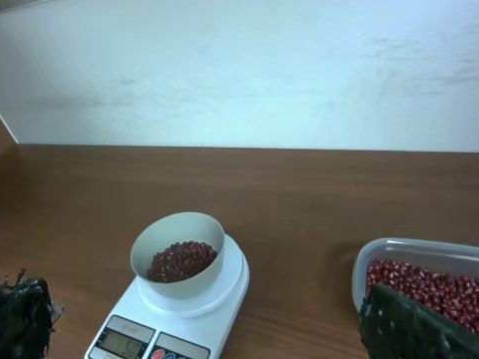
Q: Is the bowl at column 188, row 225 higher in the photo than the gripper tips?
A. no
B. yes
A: B
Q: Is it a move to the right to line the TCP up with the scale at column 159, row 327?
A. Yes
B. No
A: B
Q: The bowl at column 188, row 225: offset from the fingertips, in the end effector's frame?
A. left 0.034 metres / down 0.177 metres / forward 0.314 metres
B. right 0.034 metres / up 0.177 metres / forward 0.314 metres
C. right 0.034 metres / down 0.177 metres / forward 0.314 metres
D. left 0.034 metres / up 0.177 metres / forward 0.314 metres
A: A
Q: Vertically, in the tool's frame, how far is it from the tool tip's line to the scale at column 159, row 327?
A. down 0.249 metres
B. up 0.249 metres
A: A
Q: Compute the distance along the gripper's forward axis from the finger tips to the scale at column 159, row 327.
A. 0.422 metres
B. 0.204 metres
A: B
